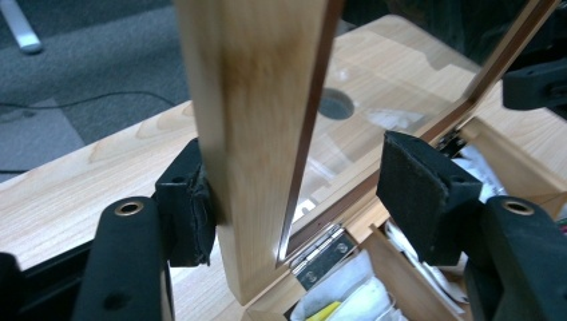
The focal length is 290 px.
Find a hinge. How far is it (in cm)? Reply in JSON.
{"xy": [333, 245], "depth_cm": 15.4}
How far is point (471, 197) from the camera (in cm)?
7.0
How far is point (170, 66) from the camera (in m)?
1.28
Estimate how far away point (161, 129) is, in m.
0.27
